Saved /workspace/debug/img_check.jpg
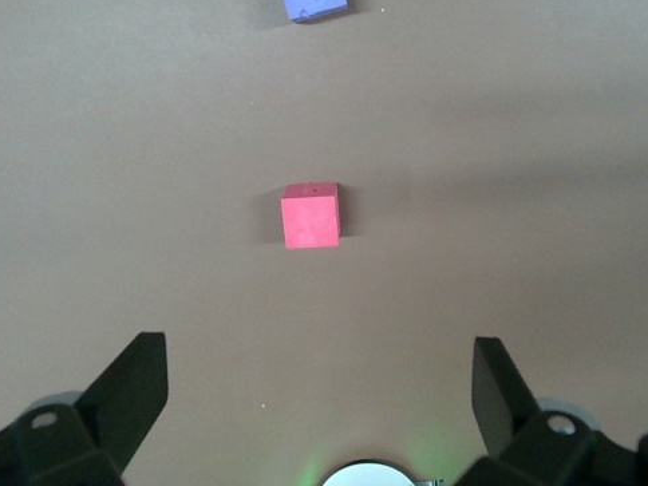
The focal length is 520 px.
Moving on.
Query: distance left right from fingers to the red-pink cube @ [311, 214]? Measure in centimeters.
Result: left 3.7
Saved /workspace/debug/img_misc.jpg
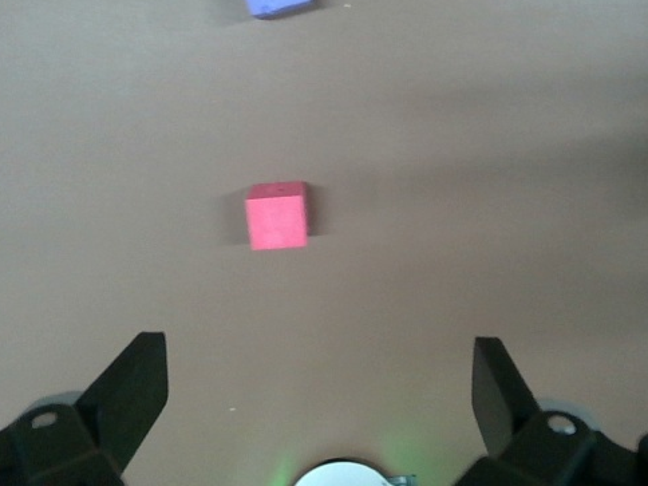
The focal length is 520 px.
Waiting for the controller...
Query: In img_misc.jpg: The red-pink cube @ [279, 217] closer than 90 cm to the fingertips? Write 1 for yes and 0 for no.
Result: 1
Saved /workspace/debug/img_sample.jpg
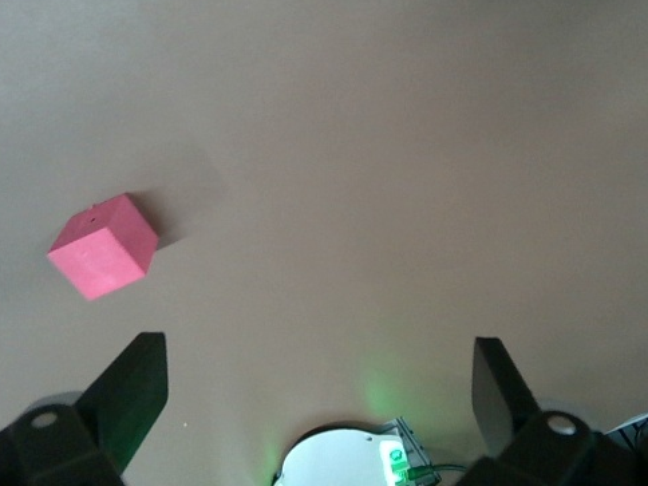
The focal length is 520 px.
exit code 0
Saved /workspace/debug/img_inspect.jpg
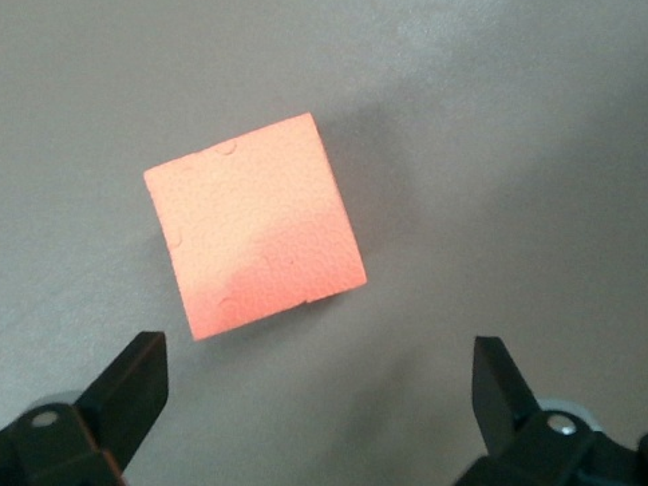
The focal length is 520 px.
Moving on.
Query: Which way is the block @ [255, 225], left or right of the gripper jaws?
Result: left
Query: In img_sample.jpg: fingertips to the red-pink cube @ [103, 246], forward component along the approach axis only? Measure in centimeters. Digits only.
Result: 28.0
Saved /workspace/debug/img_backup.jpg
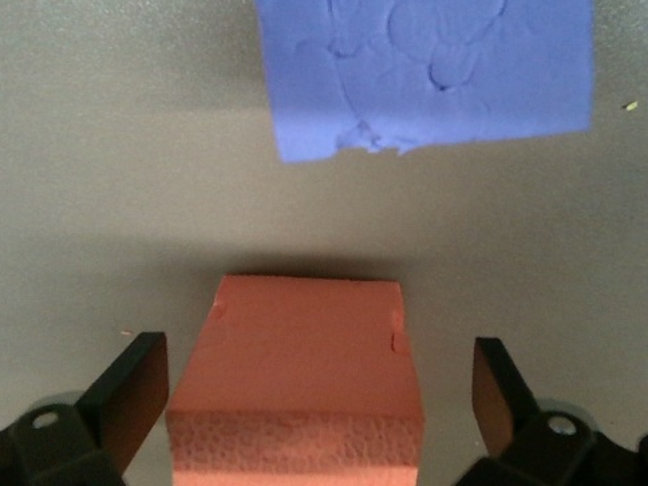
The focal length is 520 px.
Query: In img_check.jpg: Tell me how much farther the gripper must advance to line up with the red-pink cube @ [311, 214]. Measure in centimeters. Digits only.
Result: 41.2
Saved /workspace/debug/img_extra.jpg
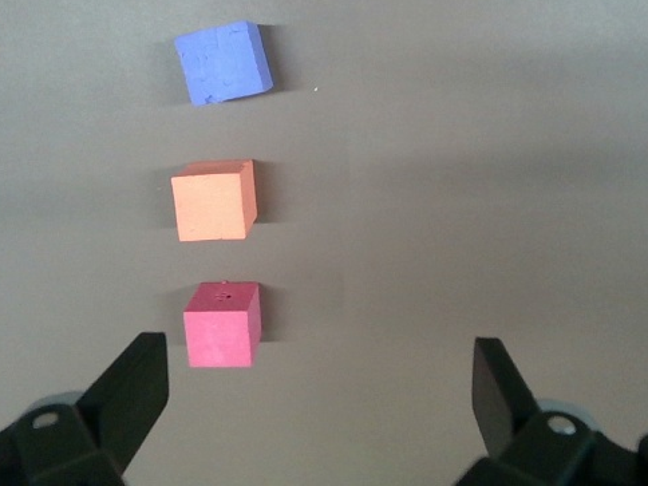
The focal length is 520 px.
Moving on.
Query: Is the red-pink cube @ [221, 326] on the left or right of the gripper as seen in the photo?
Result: left
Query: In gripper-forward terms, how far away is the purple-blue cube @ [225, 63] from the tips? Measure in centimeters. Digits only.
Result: 27.5
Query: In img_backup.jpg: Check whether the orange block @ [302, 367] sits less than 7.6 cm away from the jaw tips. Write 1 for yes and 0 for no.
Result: 1
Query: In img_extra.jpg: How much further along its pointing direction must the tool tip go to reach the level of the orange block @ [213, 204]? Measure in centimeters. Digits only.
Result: 28.7
